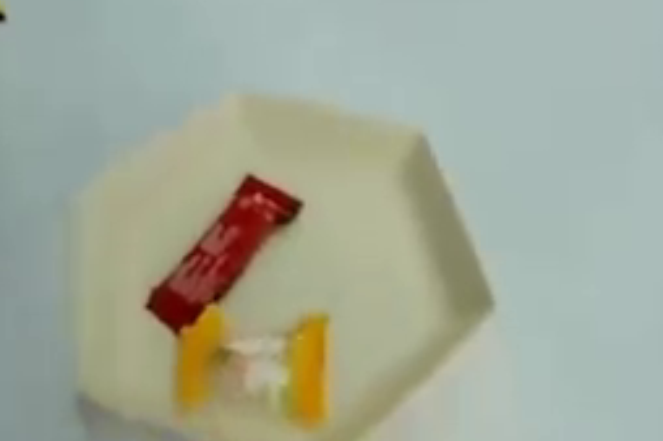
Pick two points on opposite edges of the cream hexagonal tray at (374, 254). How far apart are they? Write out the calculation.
Real size ≈ 21.0 cm
Opposite edges: (74, 240), (475, 323)
Apparent size = √((475 - 74)² + (323 - 240)²) = 409 px
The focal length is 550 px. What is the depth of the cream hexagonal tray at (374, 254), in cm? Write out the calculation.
Depth = focal length × real size / apparent size = 550 × 21.0 / 409 = 28.2 cm
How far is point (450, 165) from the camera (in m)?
0.338
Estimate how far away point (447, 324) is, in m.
0.272
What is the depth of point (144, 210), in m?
0.308
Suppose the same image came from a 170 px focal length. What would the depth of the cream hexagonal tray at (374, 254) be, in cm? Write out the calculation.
Depth = focal length × real size / apparent size = 170 × 21.0 / 409 = 8.7 cm
